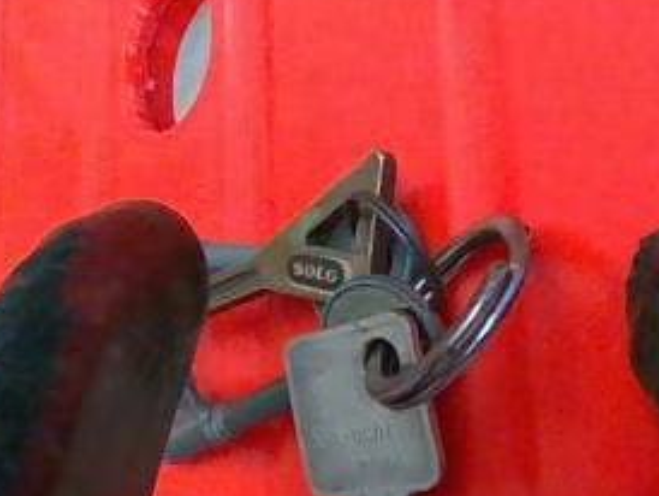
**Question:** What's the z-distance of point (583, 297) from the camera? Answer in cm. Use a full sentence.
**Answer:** The camera is separated from point (583, 297) by 10.9 cm.

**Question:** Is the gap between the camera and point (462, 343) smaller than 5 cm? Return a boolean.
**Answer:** false

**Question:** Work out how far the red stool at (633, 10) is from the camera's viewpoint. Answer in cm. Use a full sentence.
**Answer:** In camera coordinates, the red stool at (633, 10) has a depth of 11.1 cm.

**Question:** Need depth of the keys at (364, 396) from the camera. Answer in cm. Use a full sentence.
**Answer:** The distance between the lens and the keys at (364, 396) is 11.6 cm.

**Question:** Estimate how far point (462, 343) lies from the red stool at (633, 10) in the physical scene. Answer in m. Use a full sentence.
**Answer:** The real-world distance between the red stool at (633, 10) and point (462, 343) is approximately 0.044 m.

